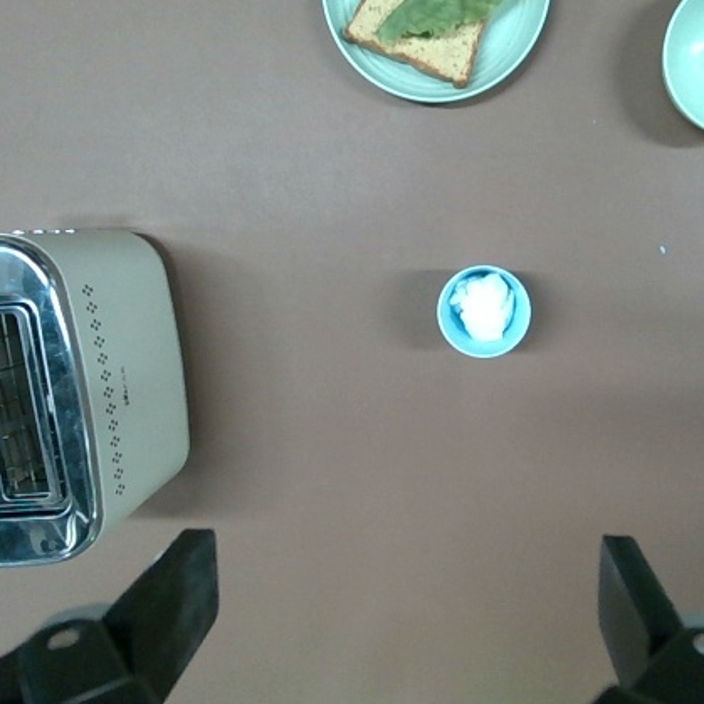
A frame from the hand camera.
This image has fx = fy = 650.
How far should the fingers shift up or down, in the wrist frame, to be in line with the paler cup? The TCP, moving up or down in the tool frame to center on the paler cup, needs to go 0.038 metres up.
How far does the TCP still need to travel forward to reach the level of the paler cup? Along where the gripper points, the separation between its tips and the paler cup is 0.428 metres.
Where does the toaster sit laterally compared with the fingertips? The off-center distance of the toaster from the gripper centerline is 0.277 metres to the left.
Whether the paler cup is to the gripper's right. yes
